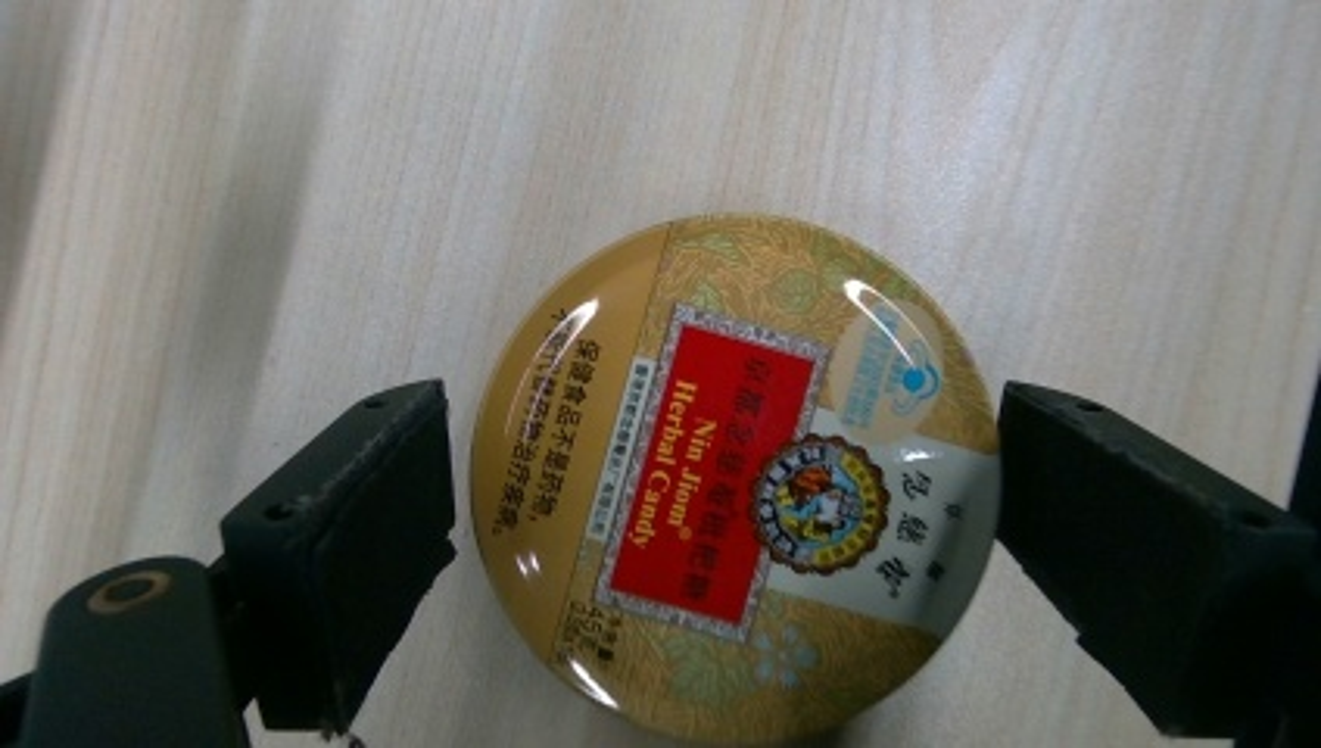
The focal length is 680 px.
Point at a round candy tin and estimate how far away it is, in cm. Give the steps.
Pixel: (736, 462)
Endpoints: (504, 361), (969, 594)
Span in pixels = sqrt((969 - 504)^2 + (594 - 361)^2) = 520 px
Real span: about 6.9 cm
Distance from the camera = focal length * real span / span in pixels = 680 * 6.9 / 520 = 9.0 cm
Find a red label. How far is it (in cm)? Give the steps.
Pixel: (736, 384)
Endpoints: (673, 607), (749, 343)
Span in pixels = sqrt((749 - 673)^2 + (607 - 343)^2) = 275 px
Real span: about 3.6 cm
Distance from the camera = focal length * real span / span in pixels = 680 * 3.6 / 275 = 8.9 cm
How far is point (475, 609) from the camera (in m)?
0.113
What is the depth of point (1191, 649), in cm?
6.4
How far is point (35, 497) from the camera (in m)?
0.113
